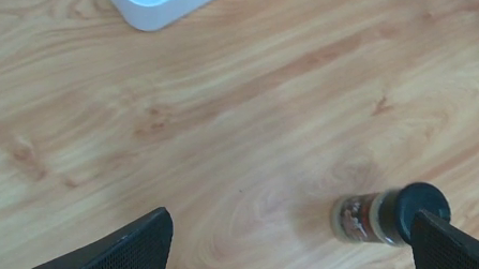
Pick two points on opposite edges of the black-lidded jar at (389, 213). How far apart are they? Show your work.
Actual span ≈ 3.5 cm
Endpoints: (385, 191), (396, 244)
Apparent span = √((396 - 385)² + (244 - 191)²) = 54 px
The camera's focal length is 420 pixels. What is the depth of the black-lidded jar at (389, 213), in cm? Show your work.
Depth = focal length × actual span / apparent span = 420 × 3.5 / 54 = 27.2 cm
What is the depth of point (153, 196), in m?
0.308
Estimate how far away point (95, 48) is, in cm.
31.0
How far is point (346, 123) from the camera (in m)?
0.365
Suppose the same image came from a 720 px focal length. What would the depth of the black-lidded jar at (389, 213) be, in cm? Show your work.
Depth = focal length × actual span / apparent span = 720 × 3.5 / 54 = 46.7 cm
